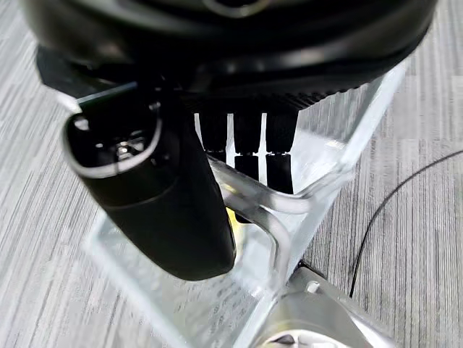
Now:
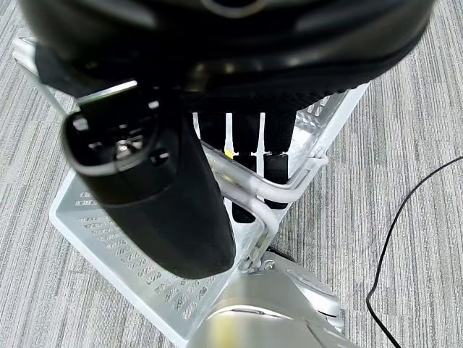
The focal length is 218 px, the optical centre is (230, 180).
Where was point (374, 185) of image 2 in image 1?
hidden
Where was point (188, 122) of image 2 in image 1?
on the gripper
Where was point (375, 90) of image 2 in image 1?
hidden
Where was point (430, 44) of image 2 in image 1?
hidden
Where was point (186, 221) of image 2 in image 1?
on the gripper
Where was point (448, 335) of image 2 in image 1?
out of view
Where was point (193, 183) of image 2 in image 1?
on the gripper
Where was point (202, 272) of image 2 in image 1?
on the gripper
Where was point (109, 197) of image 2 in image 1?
on the gripper
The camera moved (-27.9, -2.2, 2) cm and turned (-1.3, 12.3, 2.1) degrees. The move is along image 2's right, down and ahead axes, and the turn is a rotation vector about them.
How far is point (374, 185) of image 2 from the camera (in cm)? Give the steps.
Same point in image 1: hidden, so can't triangulate
Depth by eye ≈ 61.6 cm
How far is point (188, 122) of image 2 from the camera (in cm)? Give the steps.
Same point in image 1: it moves with the camera, so can't triangulate
Depth by eye ≈ 6.3 cm
